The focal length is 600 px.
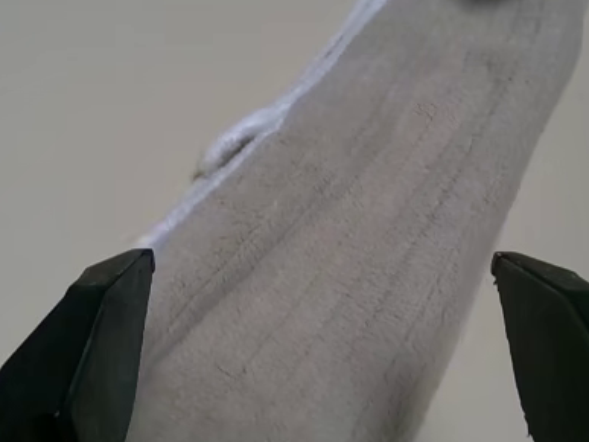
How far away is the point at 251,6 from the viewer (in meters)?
0.35

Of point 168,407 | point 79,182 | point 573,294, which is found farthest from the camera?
point 79,182

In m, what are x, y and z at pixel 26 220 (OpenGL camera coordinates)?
(-0.108, 0.000, -0.237)

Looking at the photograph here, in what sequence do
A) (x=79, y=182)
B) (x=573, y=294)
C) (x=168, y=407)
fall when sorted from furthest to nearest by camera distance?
1. (x=79, y=182)
2. (x=168, y=407)
3. (x=573, y=294)

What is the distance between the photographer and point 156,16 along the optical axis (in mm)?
340

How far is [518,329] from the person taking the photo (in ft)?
0.36

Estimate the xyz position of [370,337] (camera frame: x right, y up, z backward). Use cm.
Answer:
(2.6, -3.9, -20.5)

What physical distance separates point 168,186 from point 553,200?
0.528ft

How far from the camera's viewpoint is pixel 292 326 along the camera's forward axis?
20.7 centimetres

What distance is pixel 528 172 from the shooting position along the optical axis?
0.27m

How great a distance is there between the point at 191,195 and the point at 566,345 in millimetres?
177

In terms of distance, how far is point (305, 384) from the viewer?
0.19 meters

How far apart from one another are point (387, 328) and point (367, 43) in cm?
17.1

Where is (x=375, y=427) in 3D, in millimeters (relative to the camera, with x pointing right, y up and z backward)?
(25, -63, -187)

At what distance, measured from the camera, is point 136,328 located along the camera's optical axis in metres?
0.11

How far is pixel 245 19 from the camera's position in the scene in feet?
1.11

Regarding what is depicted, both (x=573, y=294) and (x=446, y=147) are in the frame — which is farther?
(x=446, y=147)

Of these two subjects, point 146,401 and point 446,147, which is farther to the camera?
point 446,147

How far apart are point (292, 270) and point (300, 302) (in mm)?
14

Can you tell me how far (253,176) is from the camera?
25.2 centimetres

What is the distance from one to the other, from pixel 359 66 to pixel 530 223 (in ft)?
0.38

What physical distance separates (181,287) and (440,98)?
15.9 centimetres
